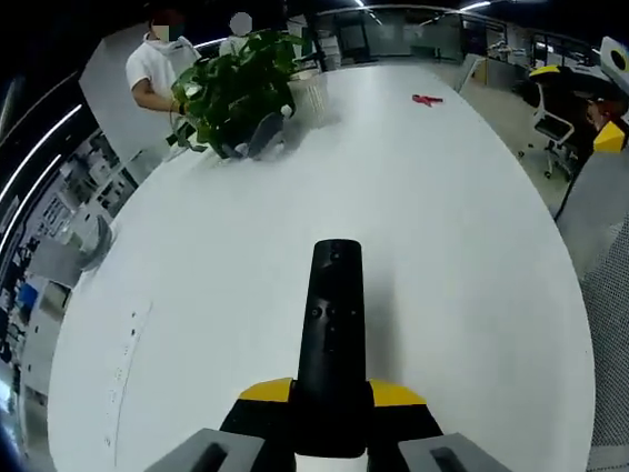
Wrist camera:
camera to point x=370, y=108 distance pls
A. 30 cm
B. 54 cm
B
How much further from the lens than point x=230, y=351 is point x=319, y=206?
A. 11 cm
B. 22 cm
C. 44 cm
A
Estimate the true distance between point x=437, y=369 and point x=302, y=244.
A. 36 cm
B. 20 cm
B
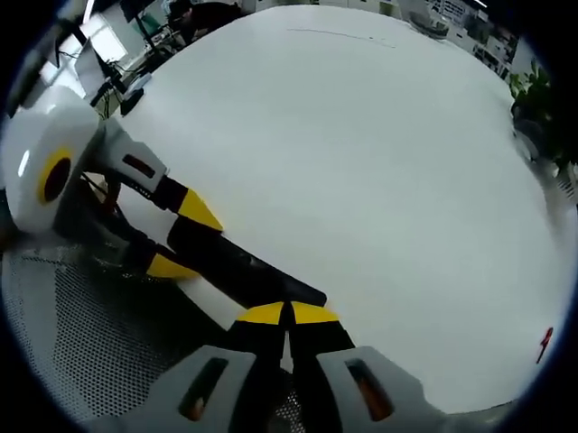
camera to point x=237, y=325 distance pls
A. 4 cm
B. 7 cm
B
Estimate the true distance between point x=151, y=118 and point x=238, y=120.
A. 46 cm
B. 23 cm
B
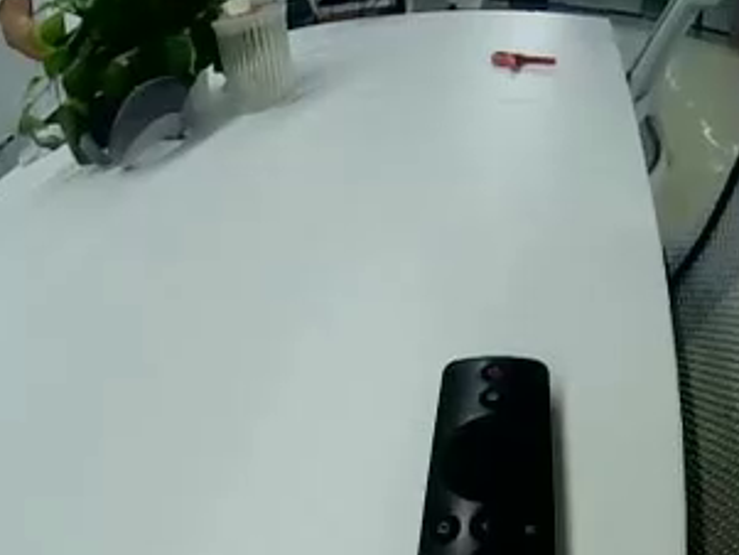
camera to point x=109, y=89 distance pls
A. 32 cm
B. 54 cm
B
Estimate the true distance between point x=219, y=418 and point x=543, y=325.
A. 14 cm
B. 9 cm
A
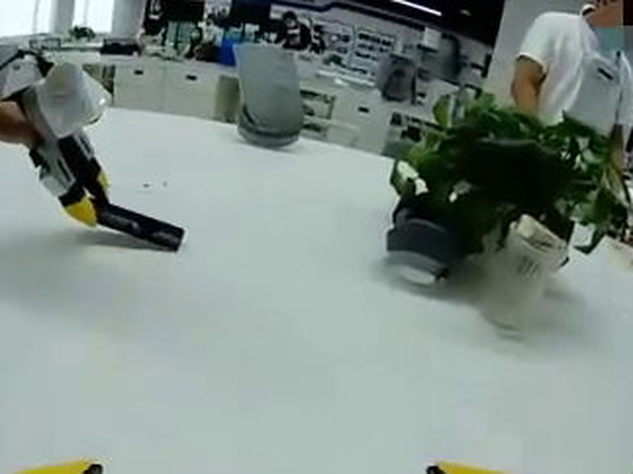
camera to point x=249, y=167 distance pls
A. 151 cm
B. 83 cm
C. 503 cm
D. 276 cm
B
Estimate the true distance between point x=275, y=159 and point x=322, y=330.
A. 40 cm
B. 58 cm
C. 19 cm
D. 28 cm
B
